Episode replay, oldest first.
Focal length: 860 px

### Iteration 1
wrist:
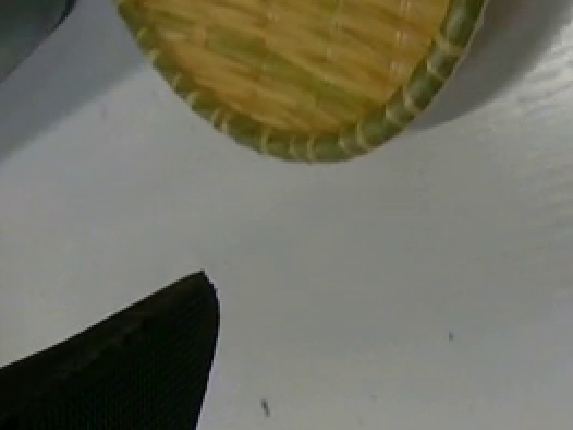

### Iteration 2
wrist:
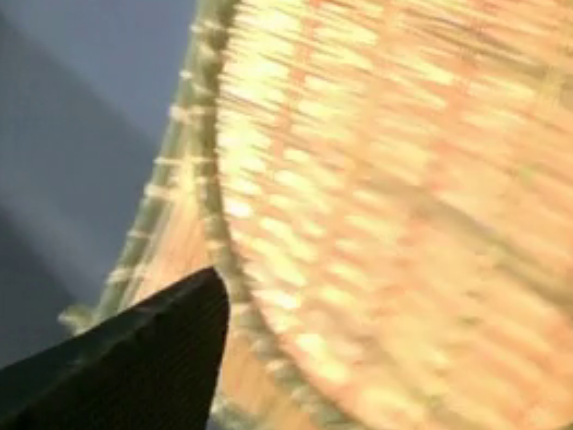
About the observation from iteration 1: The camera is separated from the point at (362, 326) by 0.289 metres.
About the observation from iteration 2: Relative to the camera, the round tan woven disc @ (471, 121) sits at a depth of 0.225 metres.
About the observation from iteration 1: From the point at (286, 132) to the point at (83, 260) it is 0.232 metres.
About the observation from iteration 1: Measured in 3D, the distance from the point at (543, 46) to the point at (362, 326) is 0.128 metres.
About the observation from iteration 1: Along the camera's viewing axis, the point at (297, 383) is 0.336 metres out.
